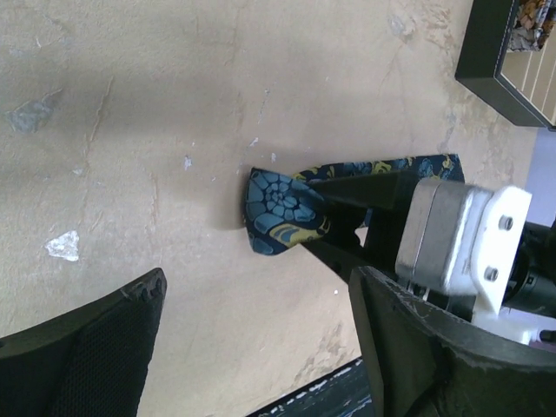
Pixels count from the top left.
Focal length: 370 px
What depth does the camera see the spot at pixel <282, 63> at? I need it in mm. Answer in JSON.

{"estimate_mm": 271}

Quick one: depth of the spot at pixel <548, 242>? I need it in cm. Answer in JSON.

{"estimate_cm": 18.9}

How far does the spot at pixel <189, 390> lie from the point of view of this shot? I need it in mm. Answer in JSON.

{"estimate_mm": 282}

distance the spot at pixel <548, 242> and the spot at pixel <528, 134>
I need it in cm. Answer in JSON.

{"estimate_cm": 56.5}

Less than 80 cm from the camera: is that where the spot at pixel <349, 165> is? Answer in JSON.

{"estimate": true}

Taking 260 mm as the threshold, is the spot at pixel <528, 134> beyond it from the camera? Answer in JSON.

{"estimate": true}

